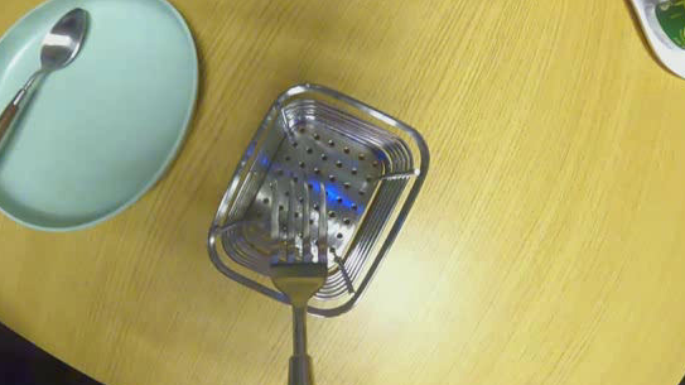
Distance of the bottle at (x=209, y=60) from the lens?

I don't see a bottle.

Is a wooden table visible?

yes

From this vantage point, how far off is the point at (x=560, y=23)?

approx. 29.5 cm

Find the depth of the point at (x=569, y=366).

approx. 28.7 cm

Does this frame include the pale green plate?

yes

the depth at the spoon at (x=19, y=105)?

approx. 25.0 cm

